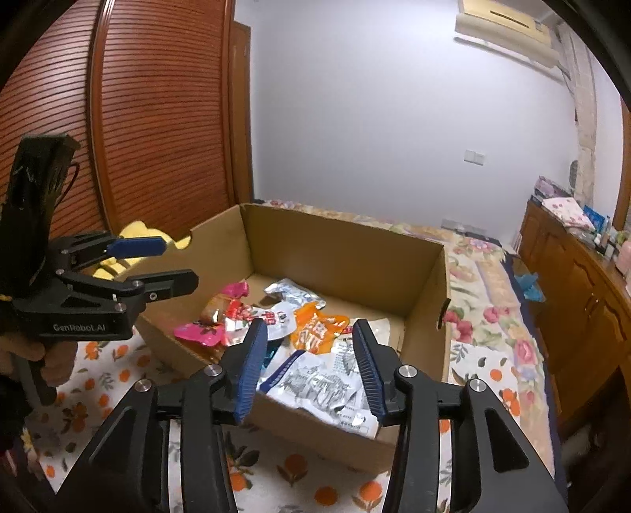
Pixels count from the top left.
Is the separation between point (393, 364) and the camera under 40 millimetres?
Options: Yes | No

No

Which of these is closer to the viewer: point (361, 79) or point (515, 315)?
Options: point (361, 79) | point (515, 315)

point (515, 315)

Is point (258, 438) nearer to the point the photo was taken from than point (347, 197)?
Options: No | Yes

Yes

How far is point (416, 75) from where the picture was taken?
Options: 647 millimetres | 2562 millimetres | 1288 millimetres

1288 millimetres

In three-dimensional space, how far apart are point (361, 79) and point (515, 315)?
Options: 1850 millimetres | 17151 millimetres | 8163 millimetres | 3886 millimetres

1850 millimetres

